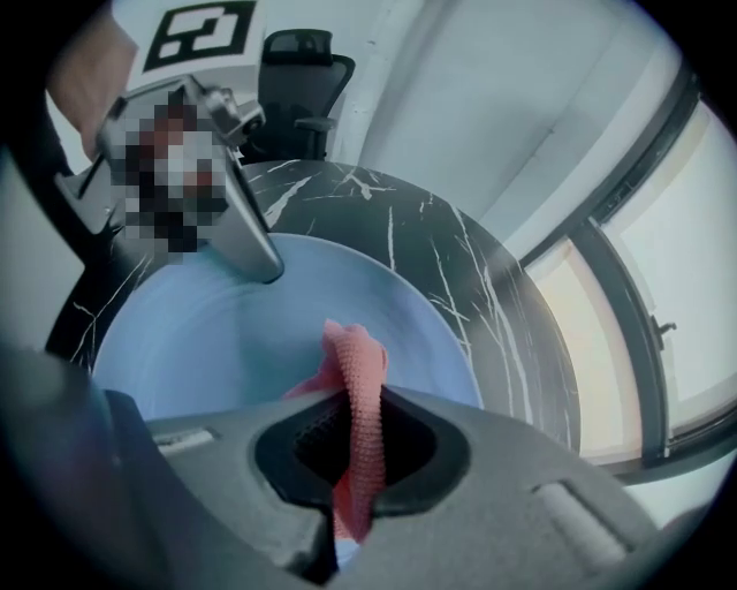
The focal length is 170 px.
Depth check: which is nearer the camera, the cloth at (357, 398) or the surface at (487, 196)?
cloth at (357, 398)
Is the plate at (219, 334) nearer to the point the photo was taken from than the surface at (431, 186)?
Yes
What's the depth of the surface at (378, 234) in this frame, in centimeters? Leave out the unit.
21
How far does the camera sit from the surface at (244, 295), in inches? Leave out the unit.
4
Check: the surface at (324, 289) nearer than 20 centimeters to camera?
Yes
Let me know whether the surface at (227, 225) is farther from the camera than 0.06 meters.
Yes
